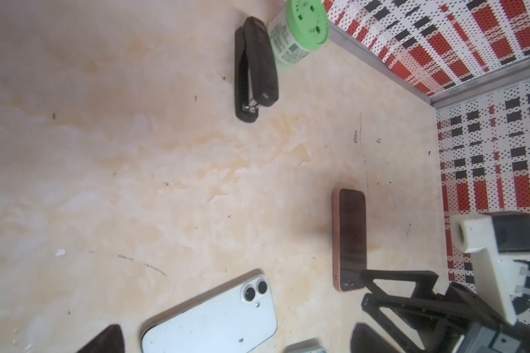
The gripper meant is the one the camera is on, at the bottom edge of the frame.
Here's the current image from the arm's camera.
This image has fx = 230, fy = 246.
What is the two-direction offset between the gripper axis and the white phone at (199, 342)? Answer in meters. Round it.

left 0.04 / down 0.13

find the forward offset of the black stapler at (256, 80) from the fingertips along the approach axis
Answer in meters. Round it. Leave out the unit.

0.21

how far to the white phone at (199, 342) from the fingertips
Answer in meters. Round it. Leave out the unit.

0.16

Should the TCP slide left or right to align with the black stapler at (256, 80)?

right

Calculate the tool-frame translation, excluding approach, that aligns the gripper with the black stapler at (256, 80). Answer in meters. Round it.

right 0.02 / up 0.09

